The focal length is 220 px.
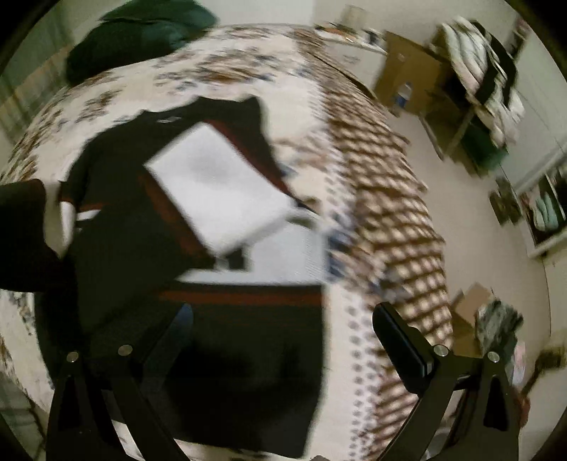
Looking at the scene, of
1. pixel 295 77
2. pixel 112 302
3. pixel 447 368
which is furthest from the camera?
pixel 295 77

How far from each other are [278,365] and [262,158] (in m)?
0.298

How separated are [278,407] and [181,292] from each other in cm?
19.4

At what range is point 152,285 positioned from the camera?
0.828 feet

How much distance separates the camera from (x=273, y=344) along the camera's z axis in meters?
0.246

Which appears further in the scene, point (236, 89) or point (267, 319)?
point (236, 89)

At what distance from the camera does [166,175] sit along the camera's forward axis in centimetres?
30.9

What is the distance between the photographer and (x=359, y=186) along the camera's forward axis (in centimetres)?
35.8

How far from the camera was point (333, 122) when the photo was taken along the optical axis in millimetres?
428

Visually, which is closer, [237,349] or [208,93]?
[237,349]

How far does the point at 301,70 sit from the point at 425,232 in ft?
2.042

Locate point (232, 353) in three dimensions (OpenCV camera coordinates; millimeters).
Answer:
(-60, 139, 234)

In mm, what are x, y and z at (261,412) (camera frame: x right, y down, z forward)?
(-24, 212, 204)

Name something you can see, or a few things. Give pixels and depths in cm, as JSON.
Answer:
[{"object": "brown-checked blanket", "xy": [389, 212], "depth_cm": 34.4}]

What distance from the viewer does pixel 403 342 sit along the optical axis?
77 millimetres

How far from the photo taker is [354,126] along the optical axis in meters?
0.431

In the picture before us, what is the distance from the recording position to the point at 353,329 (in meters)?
0.270

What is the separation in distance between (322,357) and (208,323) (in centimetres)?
15.2
